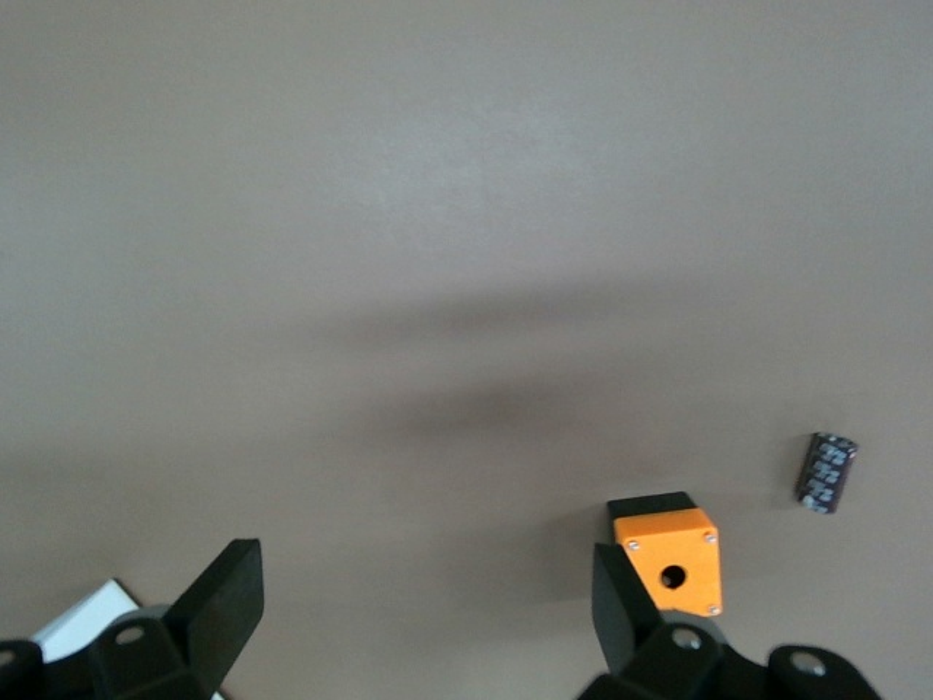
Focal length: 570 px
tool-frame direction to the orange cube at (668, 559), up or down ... down
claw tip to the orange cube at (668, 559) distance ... 0.334 m
